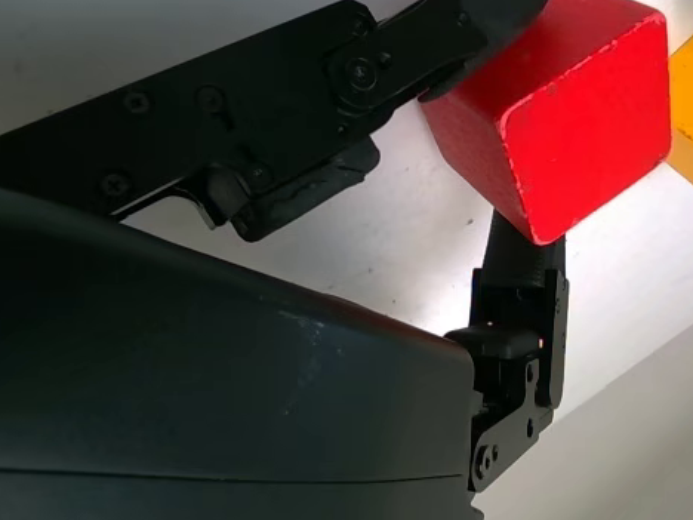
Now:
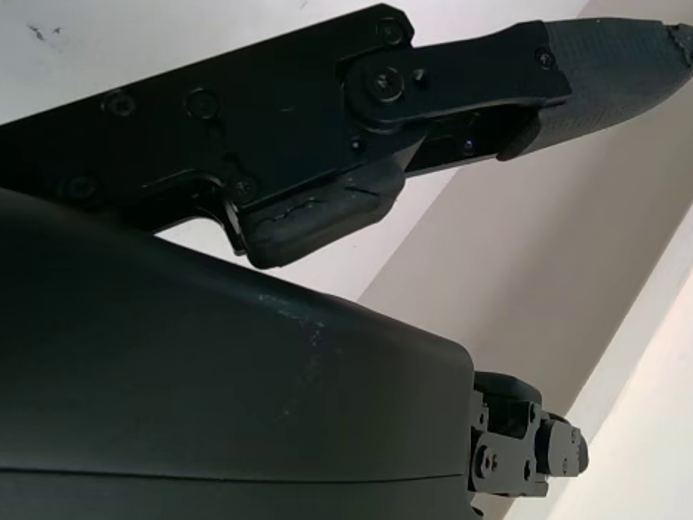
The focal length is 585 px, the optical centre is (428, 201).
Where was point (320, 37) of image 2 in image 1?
on the gripper
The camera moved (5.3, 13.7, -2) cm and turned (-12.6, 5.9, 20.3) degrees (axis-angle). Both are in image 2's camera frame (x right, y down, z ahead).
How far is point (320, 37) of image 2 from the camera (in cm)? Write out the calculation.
Same point in image 1: it moves with the camera, so can't triangulate
Depth ≈ 8.0 cm
